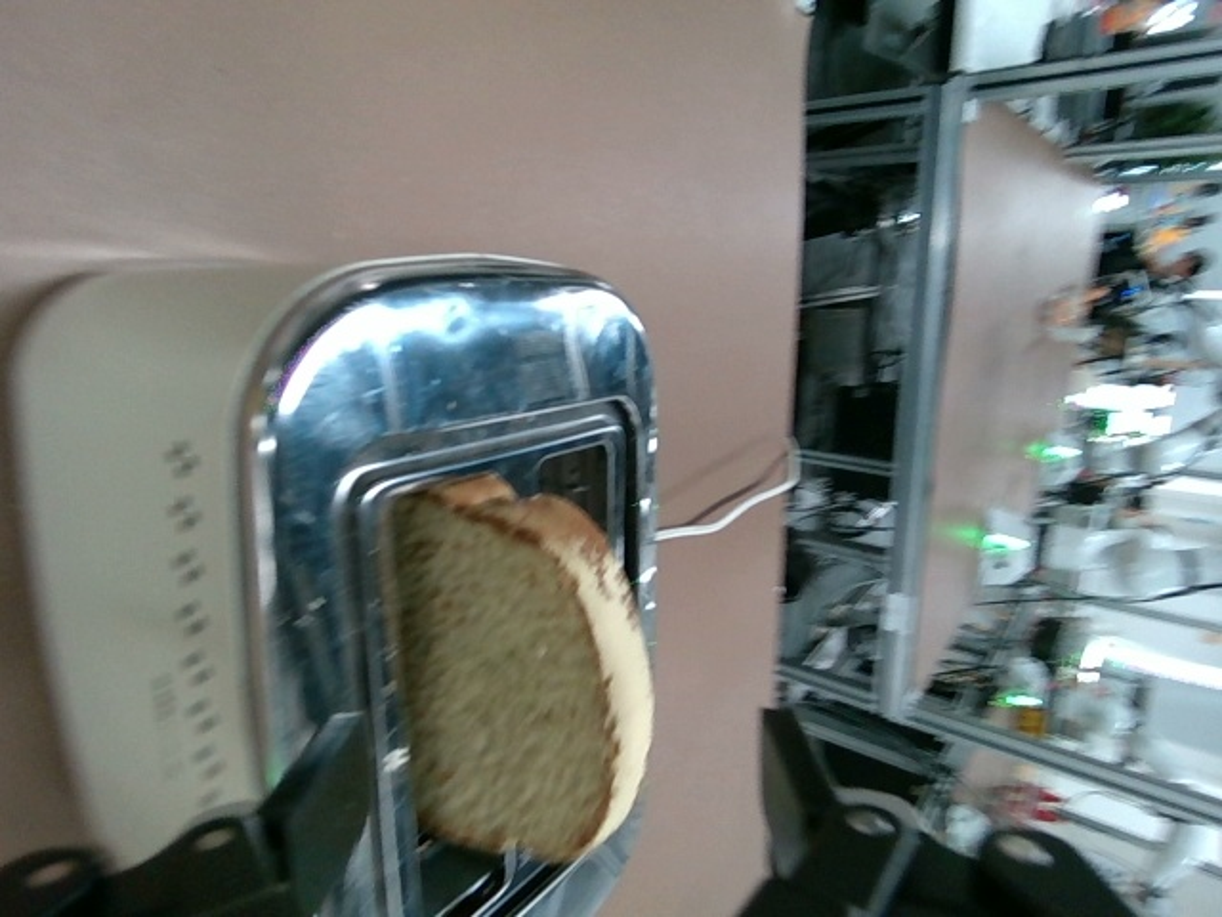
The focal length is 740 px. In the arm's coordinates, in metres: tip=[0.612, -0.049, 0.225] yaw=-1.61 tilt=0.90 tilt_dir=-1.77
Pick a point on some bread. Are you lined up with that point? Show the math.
Bread: at (510, 610)
Where the gripper would land if it went straight down: (418, 660)
Error right in the picture ≈ 0.010 m
Error up in the picture ≈ 0.017 m
Picture right, in the arm's axes = (cos(yaw), sin(yaw)) = (cos(-1.61), sin(-1.61)) = (-0.039, -0.999)
Picture up, in the arm's axes = (-sin(yaw), cos(yaw)) = (0.999, -0.039)
Move = error right × picture right + error up × picture up = 0.010 × (-0.039, -0.999) + 0.017 × (0.999, -0.039) = (0.017, -0.011) m
New position = tip + move = (0.612, -0.049) + (0.017, -0.011) = (0.629, -0.060) m
Length of the move = √(0.017² + (-0.011)²) = 0.02025 m
Lined up (within 0.02 m)? 0.02025 ≥ 0.02, so no
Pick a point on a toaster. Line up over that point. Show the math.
Toaster: at (222, 421)
Where the gripper would land if it went straight down: (418, 660)
Error right in the picture ≈ -0.038 m
Error up in the picture ≈ 0.070 m
Picture right, in the arm's axes = (cos(yaw), sin(yaw)) = (cos(-1.61), sin(-1.61)) = (-0.039, -0.999)
Picture up, in the arm's axes = (-sin(yaw), cos(yaw)) = (0.999, -0.039)
Move = error right × picture right + error up × picture up = -0.038 × (-0.039, -0.999) + 0.070 × (0.999, -0.039) = (0.071, 0.035) m
New position = tip + move = (0.612, -0.049) + (0.071, 0.035) = (0.683, -0.014) m
Length of the move = √(0.071² + 0.035²) = 0.079 m
Lined up already (within 0.02 m)? 0.079 ≥ 0.02, so no
